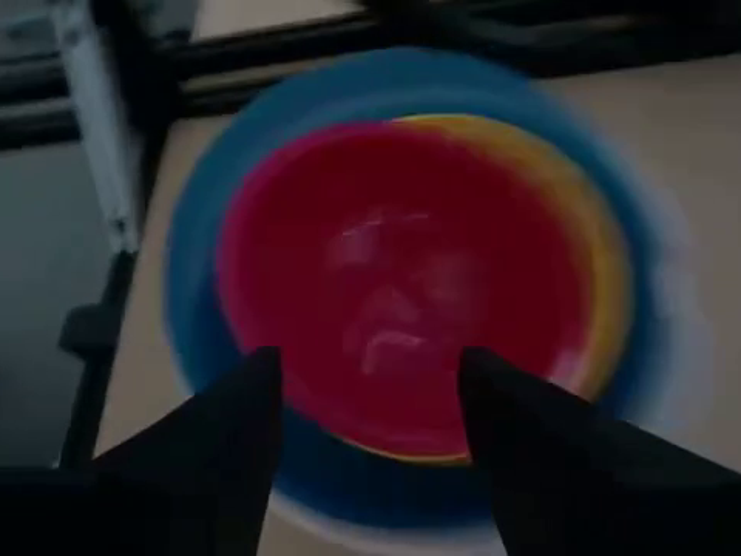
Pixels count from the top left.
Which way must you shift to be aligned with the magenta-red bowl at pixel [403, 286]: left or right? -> right
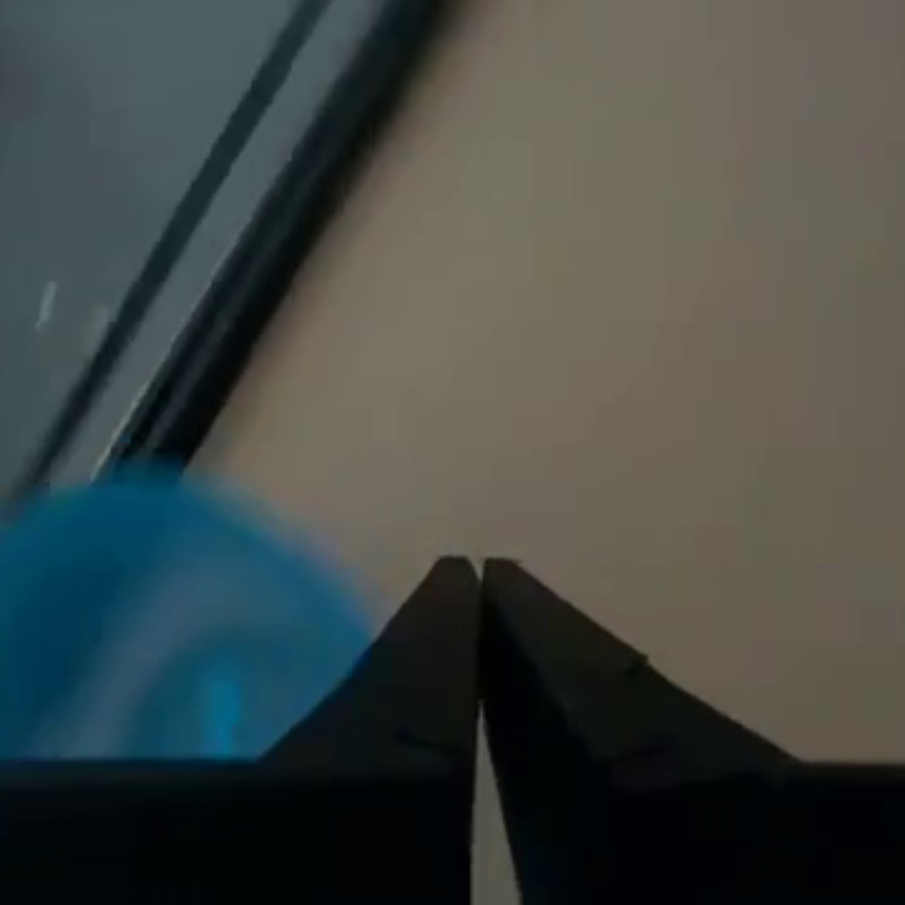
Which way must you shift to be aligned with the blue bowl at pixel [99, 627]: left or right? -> left
